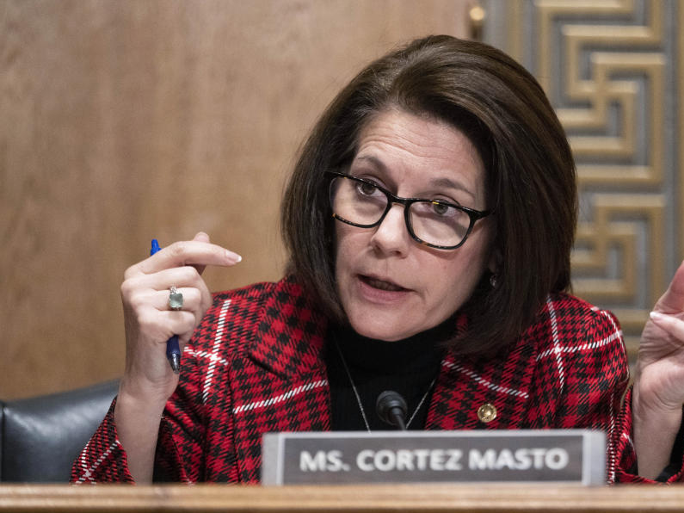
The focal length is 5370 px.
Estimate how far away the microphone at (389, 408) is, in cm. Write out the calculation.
Edge pixels: (392, 390), (392, 428)
Actual size across the line of sight ≈ 2.8 cm
Size in the image = 428 − 390 = 38 px
Depth = focal length × actual size ÷ size in the image = 5370 × 2.8 ÷ 38 = 395.7 cm
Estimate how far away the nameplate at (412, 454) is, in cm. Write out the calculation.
Edge pixels: (262, 456), (607, 456)
Actual size across the line of sight ≈ 24.3 cm
Size in the image = 607 − 262 = 345 px
Depth = focal length × actual size ÷ size in the image = 5370 × 24.3 ÷ 345 = 378.2 cm
